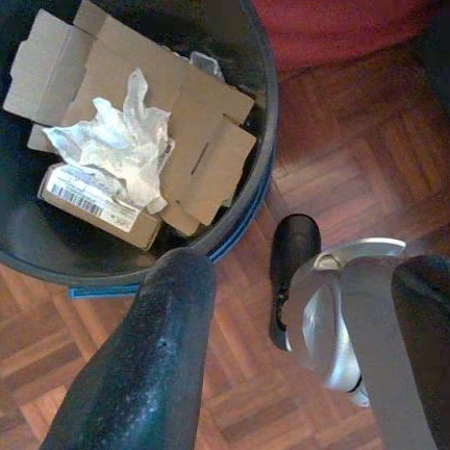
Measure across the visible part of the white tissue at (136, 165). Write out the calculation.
True span ~ 13.4 cm
Opposite edges: (94, 103), (164, 206)
Span in pixels = sqrt((164 - 94)**2 + (206 - 103)**2) = 125 px
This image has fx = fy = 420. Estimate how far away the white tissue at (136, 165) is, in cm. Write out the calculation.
Distance from the camera = focal length * true span / span in pixels = 420 * 13.4 / 125 = 45.0 cm
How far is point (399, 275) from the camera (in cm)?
9.9
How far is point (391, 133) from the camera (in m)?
0.629
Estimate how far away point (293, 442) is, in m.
0.650
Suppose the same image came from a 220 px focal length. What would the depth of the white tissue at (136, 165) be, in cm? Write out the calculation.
Distance from the camera = focal length * true span / span in pixels = 220 * 13.4 / 125 = 23.6 cm
